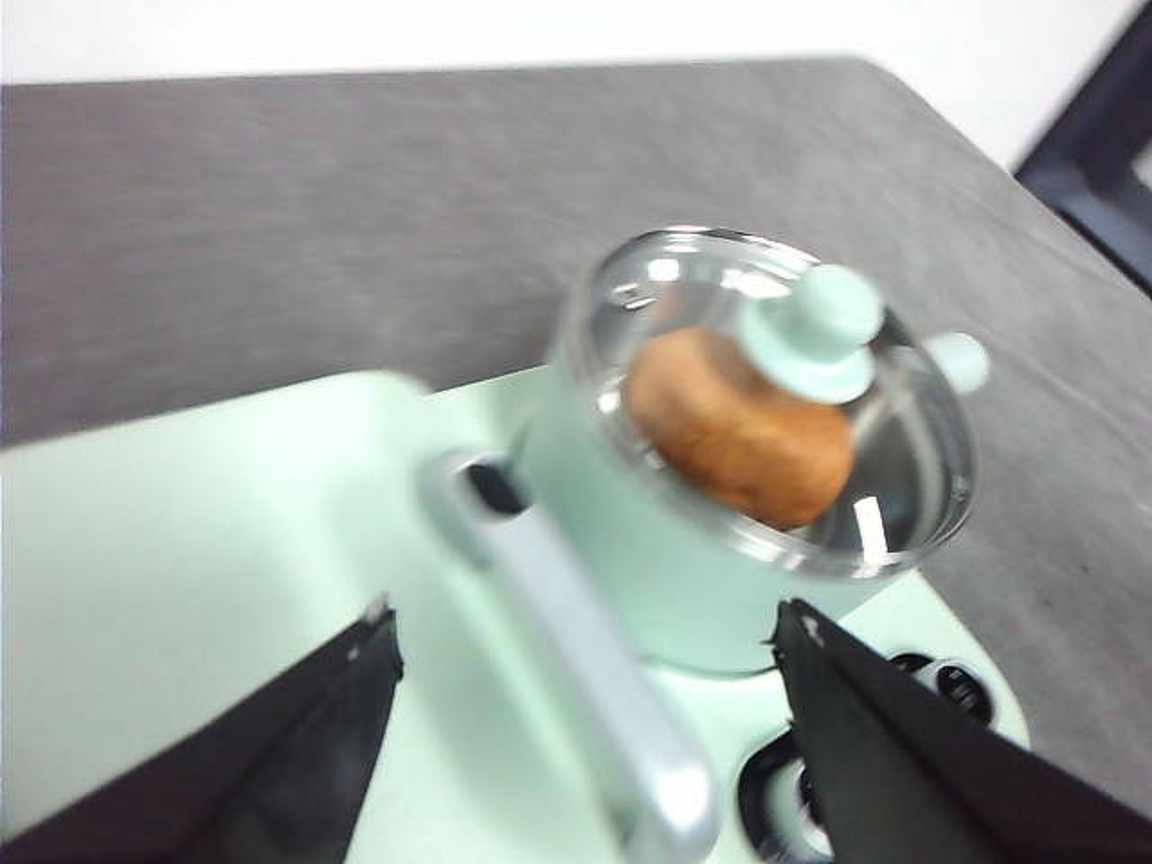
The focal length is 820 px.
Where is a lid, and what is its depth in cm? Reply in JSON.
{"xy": [726, 441], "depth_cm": 29.2}
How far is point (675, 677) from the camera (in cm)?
30.6
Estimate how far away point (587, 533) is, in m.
0.283
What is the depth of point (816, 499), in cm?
30.2
